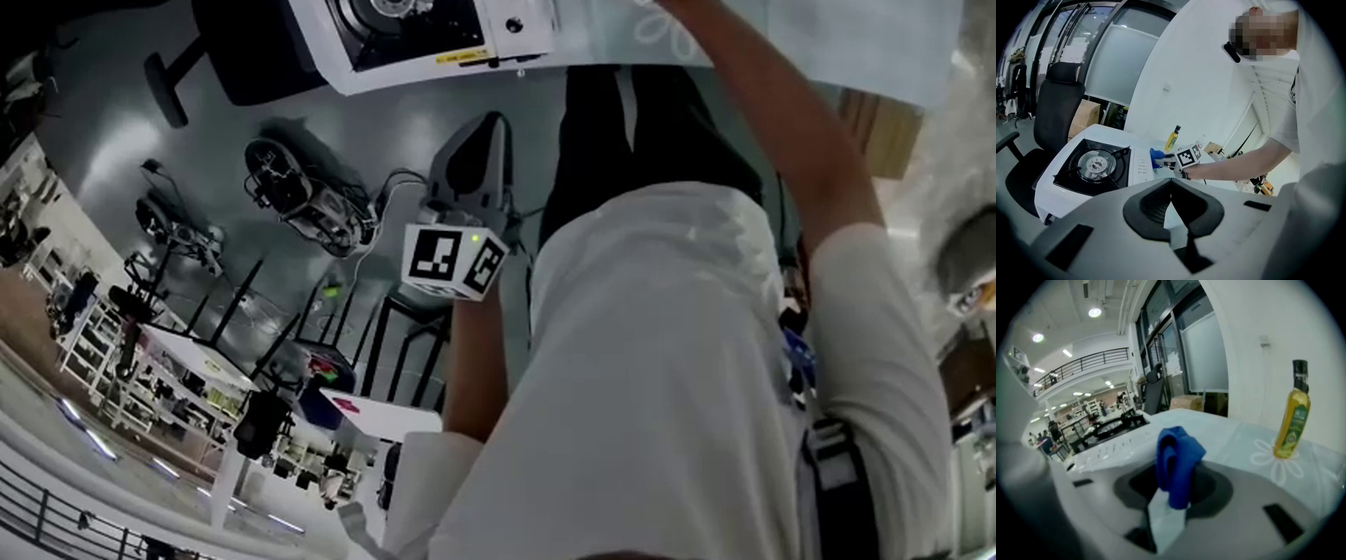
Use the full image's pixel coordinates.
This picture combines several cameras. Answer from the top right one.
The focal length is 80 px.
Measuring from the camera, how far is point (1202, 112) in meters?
1.296

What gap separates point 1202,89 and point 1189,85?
0.707 ft

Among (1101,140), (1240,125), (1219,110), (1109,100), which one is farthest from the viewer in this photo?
(1240,125)

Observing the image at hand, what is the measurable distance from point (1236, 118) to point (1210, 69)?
1.324m

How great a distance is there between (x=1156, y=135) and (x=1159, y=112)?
354 millimetres

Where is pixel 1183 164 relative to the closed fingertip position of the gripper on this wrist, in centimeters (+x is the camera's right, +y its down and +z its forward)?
(4.1, 4.0, 17.5)

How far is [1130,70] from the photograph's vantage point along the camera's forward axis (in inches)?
38.57

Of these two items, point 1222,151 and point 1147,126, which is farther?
point 1222,151

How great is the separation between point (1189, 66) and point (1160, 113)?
2.515ft

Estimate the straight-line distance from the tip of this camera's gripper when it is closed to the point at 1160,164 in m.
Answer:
0.250

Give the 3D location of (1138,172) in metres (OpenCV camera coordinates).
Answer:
(-0.103, 0.116, 0.258)

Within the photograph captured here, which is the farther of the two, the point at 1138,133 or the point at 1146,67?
the point at 1138,133

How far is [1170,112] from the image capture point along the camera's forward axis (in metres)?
1.161

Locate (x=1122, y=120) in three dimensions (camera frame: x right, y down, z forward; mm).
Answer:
(-1179, -446, 1889)

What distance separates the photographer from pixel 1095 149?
23.7 centimetres

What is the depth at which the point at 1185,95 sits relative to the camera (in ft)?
3.566

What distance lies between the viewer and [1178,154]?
29.1 cm

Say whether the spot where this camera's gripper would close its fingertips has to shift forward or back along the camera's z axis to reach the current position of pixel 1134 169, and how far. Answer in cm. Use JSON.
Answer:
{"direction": "forward", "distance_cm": 15.1}

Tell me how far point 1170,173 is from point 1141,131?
2.998ft

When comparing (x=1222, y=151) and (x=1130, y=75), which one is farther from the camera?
(x=1222, y=151)

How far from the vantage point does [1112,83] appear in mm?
1002

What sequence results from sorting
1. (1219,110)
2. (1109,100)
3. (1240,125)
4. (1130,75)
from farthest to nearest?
(1240,125), (1219,110), (1109,100), (1130,75)

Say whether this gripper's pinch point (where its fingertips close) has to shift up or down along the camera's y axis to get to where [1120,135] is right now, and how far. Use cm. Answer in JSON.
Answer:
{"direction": "up", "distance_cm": 7.8}

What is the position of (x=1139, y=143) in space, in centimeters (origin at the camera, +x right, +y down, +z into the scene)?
(-20.3, 4.0, 54.8)

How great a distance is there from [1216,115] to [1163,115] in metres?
1.028

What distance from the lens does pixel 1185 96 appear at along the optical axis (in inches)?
43.13

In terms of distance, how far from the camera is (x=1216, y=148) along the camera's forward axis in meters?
1.901
